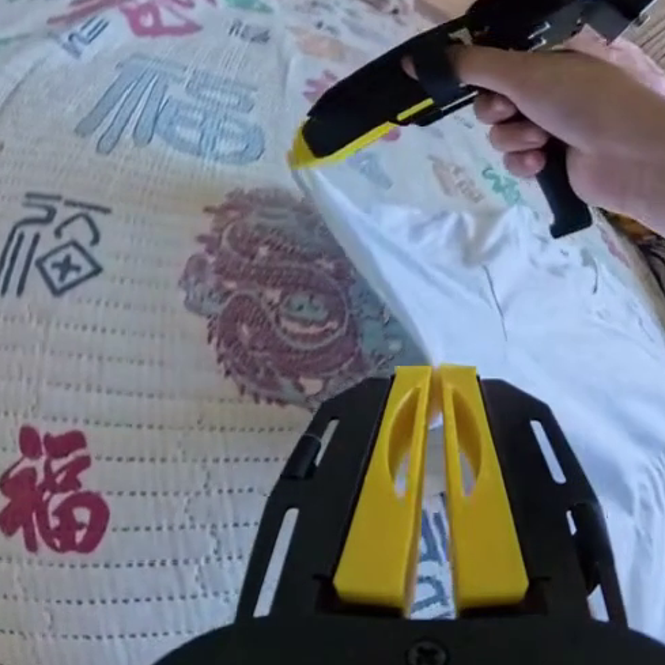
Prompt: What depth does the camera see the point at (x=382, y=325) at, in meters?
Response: Approximately 0.281 m.

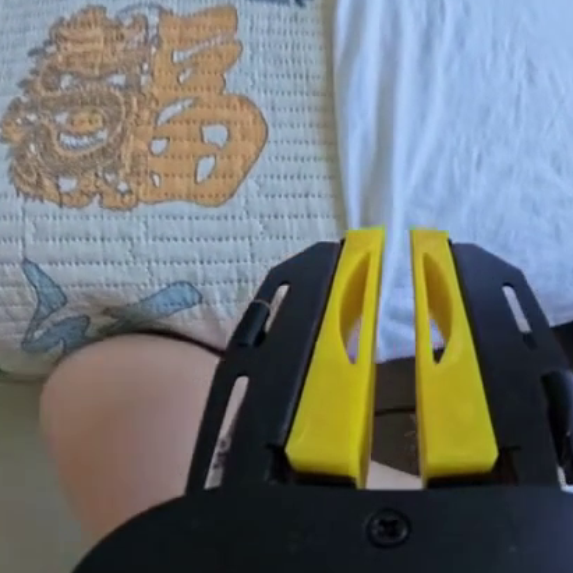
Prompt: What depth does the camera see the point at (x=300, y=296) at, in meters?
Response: Approximately 0.098 m.

